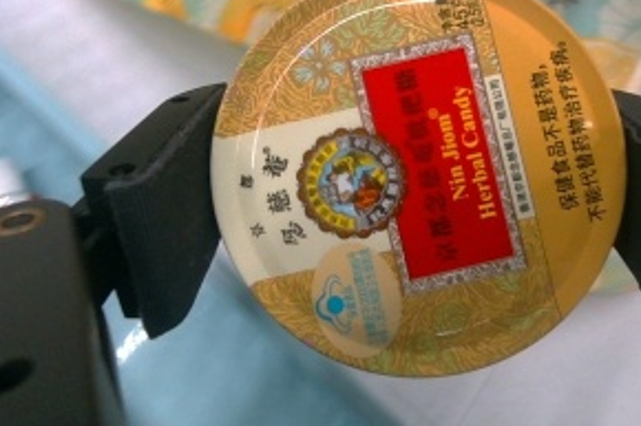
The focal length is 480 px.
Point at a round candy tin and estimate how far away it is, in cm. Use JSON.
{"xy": [418, 137], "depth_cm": 7.4}
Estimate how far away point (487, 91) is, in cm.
7.4
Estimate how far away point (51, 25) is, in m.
0.22
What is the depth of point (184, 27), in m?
0.22
